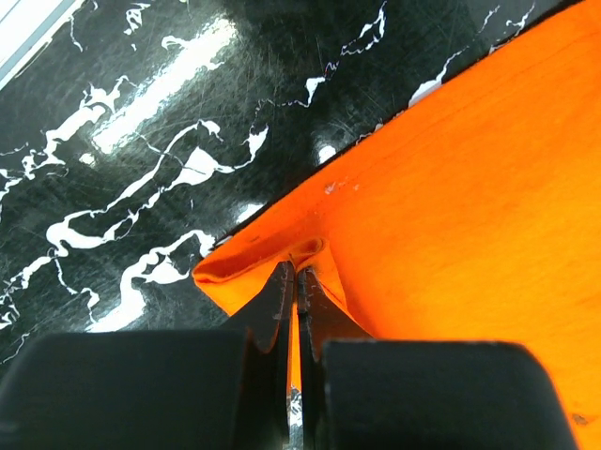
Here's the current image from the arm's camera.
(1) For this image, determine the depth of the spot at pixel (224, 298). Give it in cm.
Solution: 18.5
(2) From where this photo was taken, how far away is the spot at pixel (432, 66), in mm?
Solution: 154
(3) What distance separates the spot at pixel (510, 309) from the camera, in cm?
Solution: 21.4
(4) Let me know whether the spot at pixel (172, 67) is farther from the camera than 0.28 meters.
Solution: no
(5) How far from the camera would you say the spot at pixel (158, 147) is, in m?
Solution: 0.162
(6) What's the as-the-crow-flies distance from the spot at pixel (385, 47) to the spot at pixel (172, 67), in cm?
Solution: 8.8
